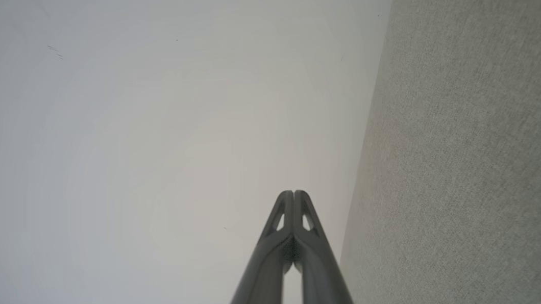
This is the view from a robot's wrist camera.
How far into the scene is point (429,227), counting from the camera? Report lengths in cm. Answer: 20.0cm
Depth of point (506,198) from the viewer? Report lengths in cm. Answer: 13.1cm
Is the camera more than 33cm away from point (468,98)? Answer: no
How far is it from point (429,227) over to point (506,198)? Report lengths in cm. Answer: 7.8cm
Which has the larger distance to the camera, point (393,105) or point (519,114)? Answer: point (393,105)
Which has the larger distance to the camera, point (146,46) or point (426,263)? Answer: point (146,46)
